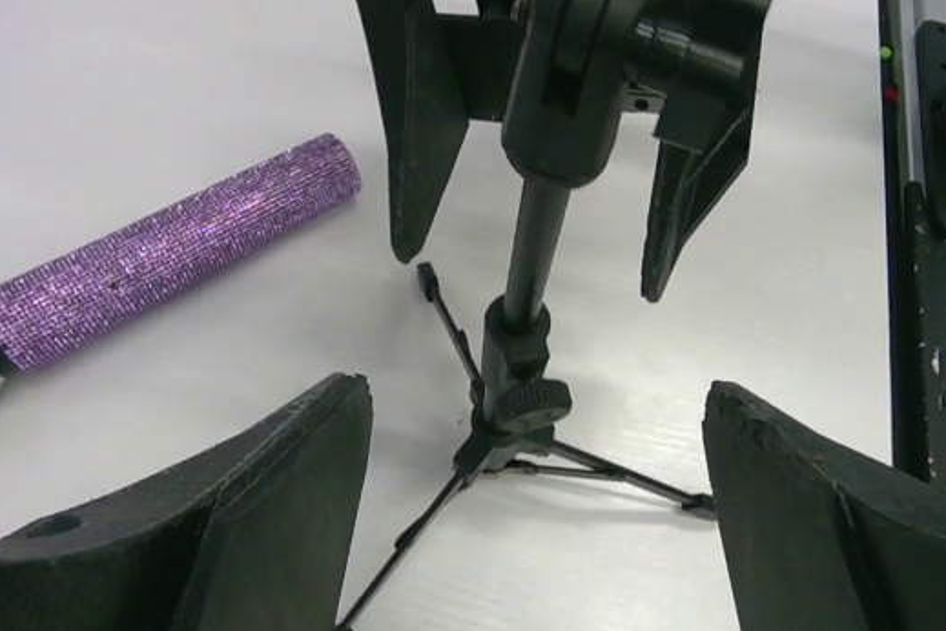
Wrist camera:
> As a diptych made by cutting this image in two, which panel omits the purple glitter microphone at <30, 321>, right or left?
right
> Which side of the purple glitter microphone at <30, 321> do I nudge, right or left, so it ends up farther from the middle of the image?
right
